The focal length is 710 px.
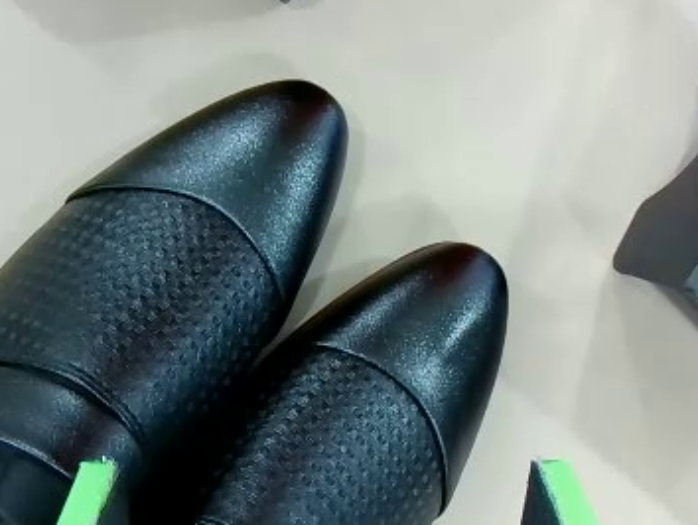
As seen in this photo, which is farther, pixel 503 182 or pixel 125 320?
pixel 503 182

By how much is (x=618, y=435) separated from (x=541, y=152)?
12.5 cm

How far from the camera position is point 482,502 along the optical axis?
0.880 feet

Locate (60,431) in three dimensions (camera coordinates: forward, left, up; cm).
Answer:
(16.1, 7.0, -4.1)

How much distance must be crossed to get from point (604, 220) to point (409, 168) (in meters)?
0.091

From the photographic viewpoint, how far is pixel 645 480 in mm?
285

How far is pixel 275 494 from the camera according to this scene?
0.596 ft

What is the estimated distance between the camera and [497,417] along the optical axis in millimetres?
275

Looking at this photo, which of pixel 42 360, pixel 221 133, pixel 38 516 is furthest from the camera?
pixel 221 133

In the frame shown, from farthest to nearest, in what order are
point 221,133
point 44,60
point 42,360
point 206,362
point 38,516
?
point 44,60 > point 221,133 > point 206,362 > point 42,360 > point 38,516

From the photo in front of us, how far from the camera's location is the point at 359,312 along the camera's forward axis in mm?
229

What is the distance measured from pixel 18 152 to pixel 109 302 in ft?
0.327

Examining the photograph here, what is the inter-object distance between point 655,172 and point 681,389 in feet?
0.326

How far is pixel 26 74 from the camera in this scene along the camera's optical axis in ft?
0.835

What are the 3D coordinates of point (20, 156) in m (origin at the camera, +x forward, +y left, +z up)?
(0.249, 0.124, 0.041)

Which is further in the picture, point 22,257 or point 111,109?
point 111,109

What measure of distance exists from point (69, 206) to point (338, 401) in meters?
0.107

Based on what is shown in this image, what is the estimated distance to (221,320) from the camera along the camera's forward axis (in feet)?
0.673

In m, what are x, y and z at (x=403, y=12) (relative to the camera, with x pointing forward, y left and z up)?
(0.294, -0.024, 0.107)

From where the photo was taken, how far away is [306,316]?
264 mm

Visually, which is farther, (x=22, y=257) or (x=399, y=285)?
(x=399, y=285)

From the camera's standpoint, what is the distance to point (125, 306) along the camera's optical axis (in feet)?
0.624

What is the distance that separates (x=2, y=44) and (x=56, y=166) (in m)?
0.059
